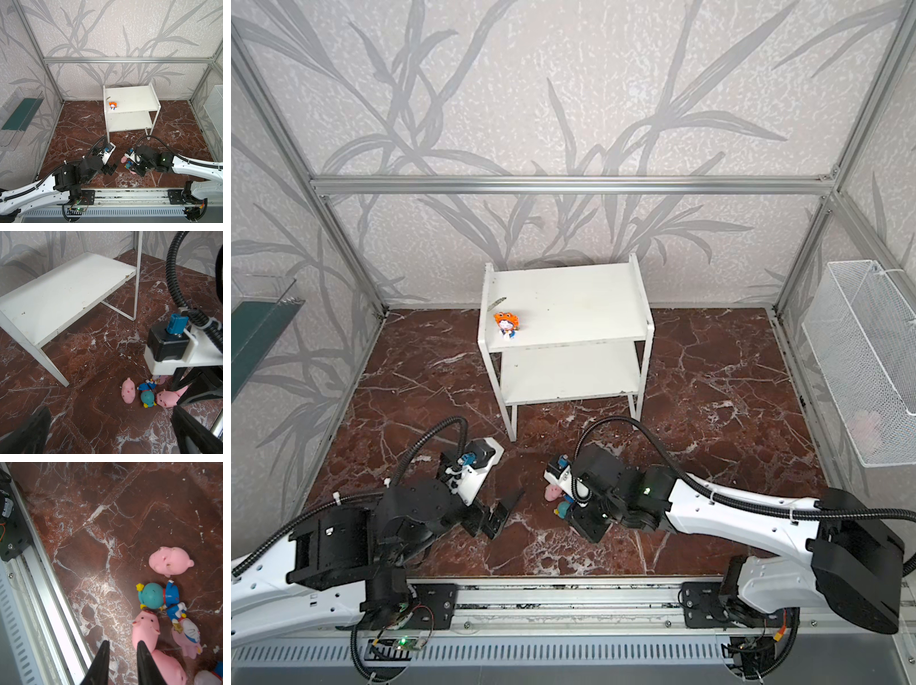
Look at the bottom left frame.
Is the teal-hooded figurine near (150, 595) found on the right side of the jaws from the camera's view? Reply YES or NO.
YES
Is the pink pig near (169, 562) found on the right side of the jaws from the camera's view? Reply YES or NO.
YES
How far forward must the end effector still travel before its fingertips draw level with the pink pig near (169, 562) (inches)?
2.6 inches
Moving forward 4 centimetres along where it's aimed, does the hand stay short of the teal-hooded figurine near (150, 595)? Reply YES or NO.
YES
